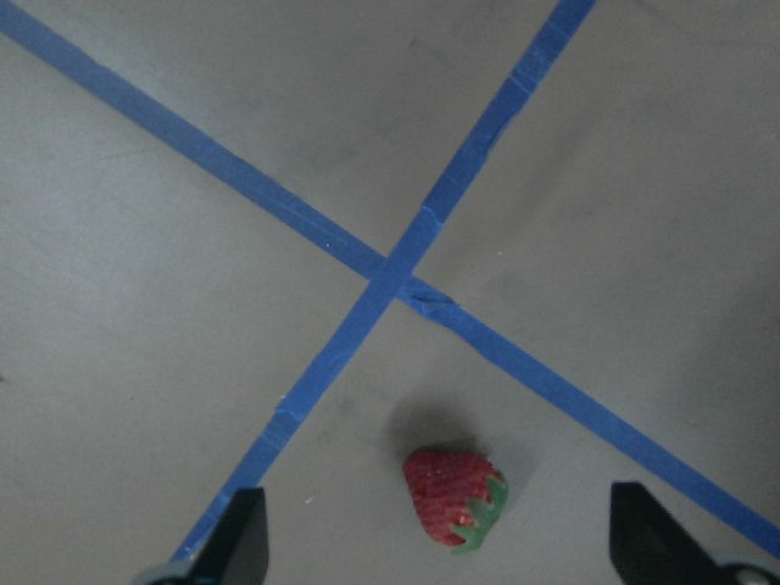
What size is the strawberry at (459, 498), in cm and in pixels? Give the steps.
True size ≈ 3.7 cm
Opposite edges: (404, 462), (494, 521)
Size in pixels = √((494 - 404)² + (521 - 462)²) = 108 px
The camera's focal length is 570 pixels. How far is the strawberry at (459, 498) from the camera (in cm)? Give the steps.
Distance from the camera = focal length × true size / size in pixels = 570 × 3.7 / 108 = 19.5 cm
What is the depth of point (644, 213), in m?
0.20
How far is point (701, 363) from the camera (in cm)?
20.5
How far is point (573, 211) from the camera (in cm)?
19.4
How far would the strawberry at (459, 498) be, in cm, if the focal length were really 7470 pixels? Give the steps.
Distance from the camera = focal length × true size / size in pixels = 7470 × 3.7 / 108 = 255.9 cm
